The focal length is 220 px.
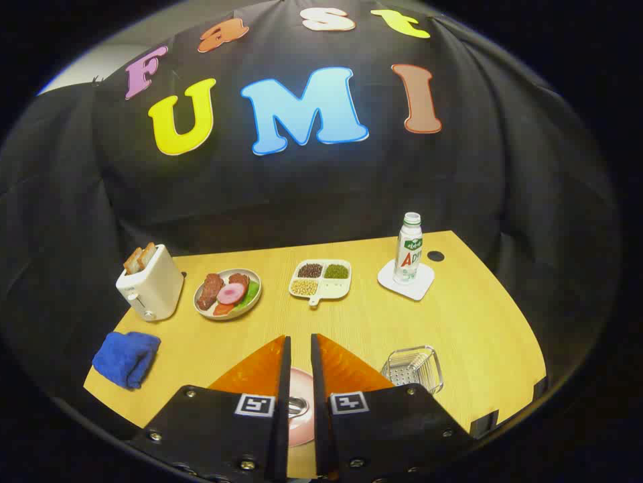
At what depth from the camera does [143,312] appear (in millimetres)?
411

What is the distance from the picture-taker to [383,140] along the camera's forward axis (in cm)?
60.0

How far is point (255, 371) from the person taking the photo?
8.6 centimetres

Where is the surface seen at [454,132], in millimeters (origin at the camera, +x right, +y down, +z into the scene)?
(483, -444, 580)

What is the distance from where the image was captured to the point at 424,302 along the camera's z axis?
0.45 metres

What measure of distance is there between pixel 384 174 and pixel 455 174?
0.29 metres

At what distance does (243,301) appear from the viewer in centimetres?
48.4

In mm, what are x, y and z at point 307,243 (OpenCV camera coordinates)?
(-51, 9, 785)

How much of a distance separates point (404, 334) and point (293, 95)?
2.448 feet

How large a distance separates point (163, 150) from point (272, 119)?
15.32 inches

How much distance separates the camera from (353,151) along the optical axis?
61.8 cm

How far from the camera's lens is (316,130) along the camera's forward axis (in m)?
0.57

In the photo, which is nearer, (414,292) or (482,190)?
(414,292)

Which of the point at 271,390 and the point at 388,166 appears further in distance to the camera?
the point at 388,166

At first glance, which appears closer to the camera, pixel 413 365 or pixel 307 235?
pixel 413 365

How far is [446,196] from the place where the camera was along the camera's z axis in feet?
2.33

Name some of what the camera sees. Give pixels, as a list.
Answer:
- pink plate (301, 429)

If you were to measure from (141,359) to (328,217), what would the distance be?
71.9 centimetres
